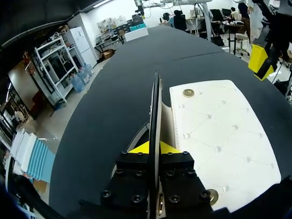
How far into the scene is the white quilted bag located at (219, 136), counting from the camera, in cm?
10.3 cm
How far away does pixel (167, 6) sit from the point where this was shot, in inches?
123.2 in
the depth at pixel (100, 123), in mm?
286 mm
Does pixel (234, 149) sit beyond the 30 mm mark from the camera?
Yes
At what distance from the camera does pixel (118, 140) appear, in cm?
23.0 cm
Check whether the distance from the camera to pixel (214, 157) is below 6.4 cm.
No
